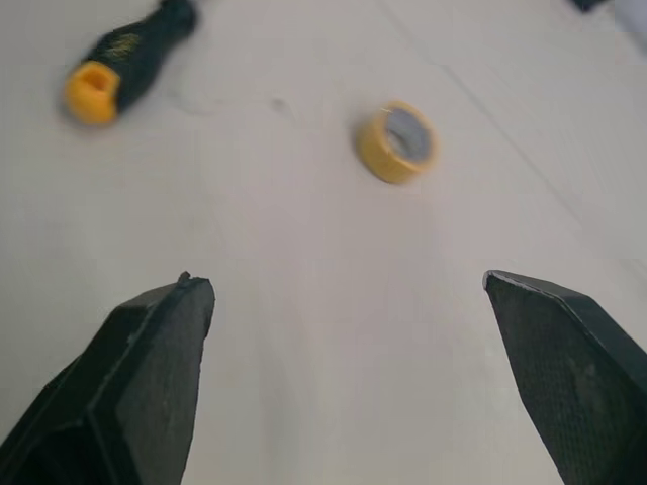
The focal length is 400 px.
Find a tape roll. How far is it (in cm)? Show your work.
Pixel: (396, 141)
Edge pixels: (373, 118), (423, 171)
Apparent span = sqrt((423 - 373)^2 + (171 - 118)^2) = 73 px
Physical span: about 3.9 cm
Distance from the camera = focal length * physical span / apparent span = 400 * 3.9 / 73 = 21.4 cm
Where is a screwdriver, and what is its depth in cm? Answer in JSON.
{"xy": [117, 71], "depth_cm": 15.3}
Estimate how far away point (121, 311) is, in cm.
6.9
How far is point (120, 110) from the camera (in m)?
0.159
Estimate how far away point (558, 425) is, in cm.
7.0
